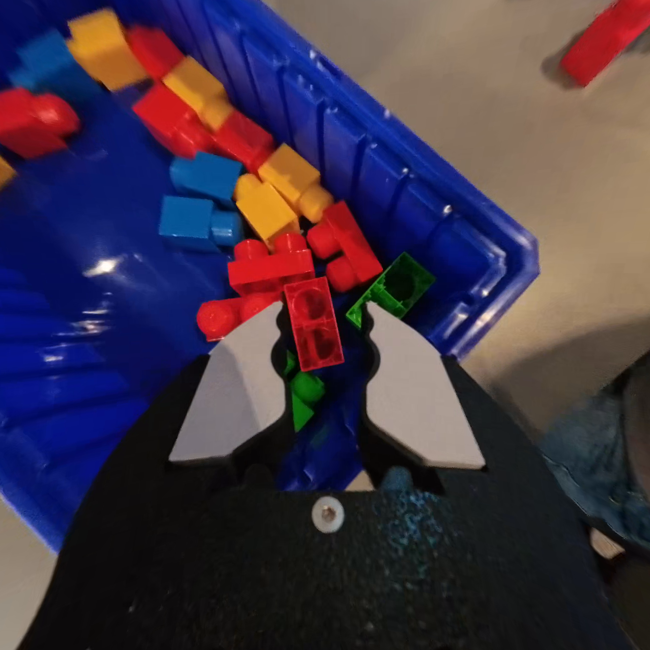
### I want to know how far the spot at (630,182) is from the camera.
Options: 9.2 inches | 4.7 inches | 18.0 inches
9.2 inches

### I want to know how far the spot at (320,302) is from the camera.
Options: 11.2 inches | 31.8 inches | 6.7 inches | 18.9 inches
6.7 inches

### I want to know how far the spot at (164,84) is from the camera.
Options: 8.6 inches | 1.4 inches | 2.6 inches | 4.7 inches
8.6 inches

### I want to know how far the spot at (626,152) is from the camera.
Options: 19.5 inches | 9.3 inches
9.3 inches

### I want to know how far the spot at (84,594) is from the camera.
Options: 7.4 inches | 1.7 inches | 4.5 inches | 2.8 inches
1.7 inches

